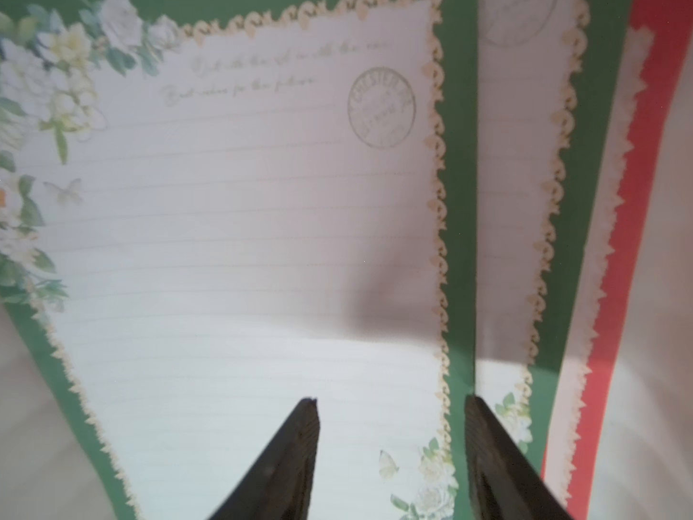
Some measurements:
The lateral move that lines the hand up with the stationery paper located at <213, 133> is fifty-seven millimetres to the left.
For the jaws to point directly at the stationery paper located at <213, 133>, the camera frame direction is up.
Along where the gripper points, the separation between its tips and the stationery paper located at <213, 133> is thirty-nine millimetres.
